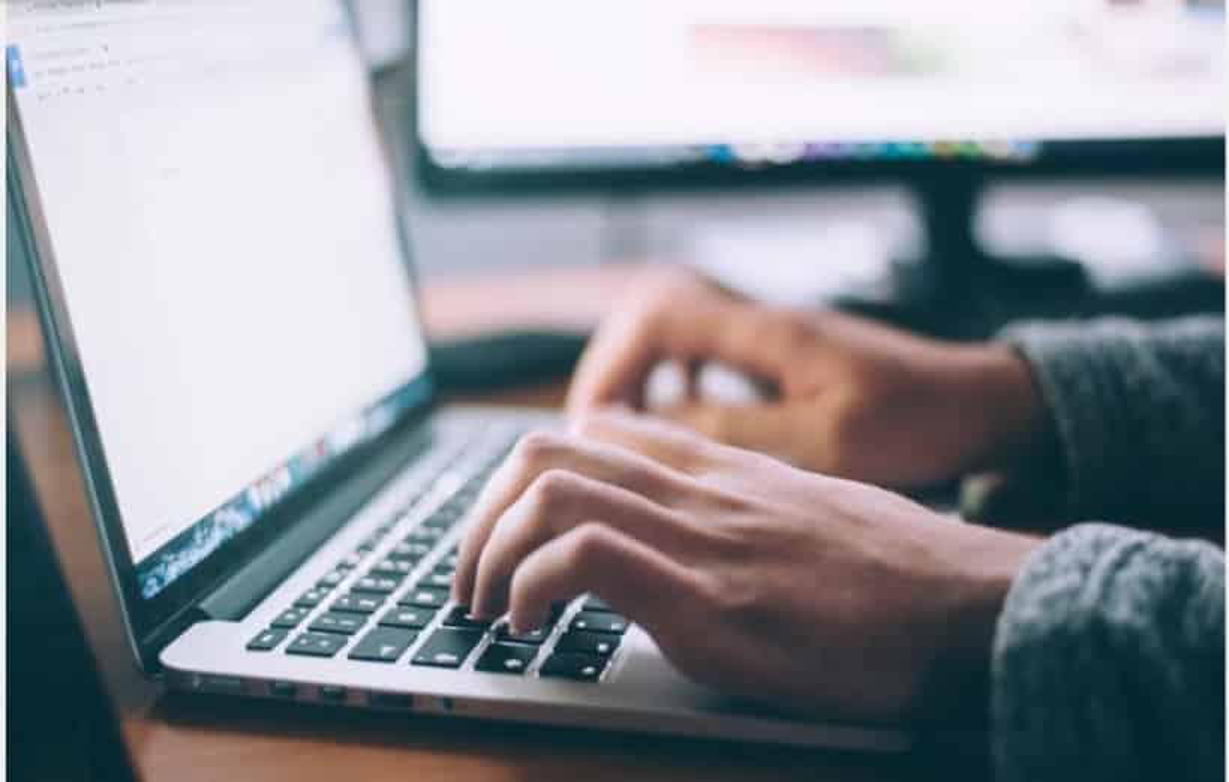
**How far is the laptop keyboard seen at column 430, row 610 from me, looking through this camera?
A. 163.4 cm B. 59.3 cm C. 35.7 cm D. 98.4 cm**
B

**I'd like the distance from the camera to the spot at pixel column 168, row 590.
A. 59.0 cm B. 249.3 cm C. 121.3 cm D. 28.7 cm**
A

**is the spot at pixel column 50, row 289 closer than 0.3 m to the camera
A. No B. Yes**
A

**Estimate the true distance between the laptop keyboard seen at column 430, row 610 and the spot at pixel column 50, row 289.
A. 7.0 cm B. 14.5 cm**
B

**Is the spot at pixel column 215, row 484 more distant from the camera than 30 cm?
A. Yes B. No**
A

